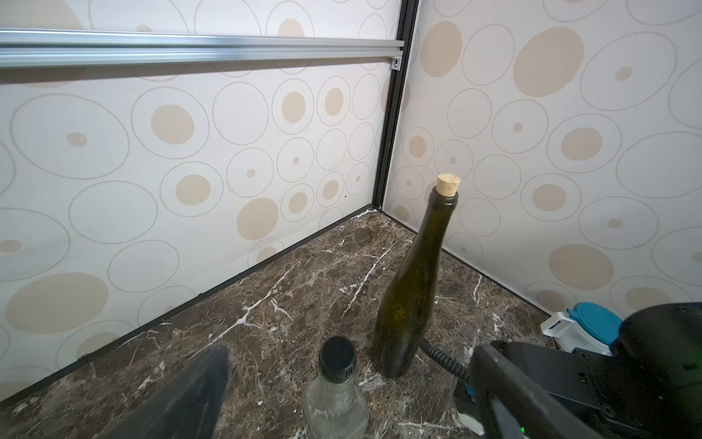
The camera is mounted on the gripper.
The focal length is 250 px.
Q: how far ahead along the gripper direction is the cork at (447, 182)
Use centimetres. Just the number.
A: 17.3
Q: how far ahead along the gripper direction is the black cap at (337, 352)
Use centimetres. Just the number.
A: 5.8
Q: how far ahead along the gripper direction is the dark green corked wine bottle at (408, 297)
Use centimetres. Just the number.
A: 18.2
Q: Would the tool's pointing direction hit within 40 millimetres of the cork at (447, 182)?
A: Nope.
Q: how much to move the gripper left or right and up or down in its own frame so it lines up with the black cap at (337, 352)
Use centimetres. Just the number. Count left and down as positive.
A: 0.8, 7.7
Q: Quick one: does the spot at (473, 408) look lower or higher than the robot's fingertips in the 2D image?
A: Lower.
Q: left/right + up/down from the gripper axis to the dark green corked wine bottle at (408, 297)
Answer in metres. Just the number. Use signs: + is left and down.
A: -0.079, 0.146
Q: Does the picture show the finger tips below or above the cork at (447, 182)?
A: Below.
